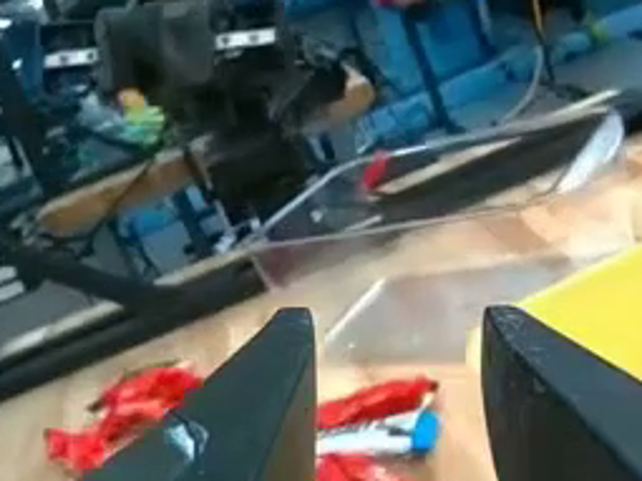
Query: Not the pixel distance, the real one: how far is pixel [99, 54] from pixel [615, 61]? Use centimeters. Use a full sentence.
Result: The 3D distance between pixel [99, 54] and pixel [615, 61] comes to 378.4 centimeters.
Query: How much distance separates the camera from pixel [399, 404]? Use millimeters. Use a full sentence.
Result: In camera coordinates, pixel [399, 404] has a depth of 464 millimeters.
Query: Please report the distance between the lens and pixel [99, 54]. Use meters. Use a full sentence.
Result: The range from the camera to pixel [99, 54] is 0.561 meters.
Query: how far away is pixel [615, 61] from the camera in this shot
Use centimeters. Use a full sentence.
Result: The distance from the camera to pixel [615, 61] is 392.0 centimeters.
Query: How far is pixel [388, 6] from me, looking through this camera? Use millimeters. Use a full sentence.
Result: The camera sees pixel [388, 6] at a depth of 4032 millimeters.
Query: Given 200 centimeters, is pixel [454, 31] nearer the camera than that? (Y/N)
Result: N.
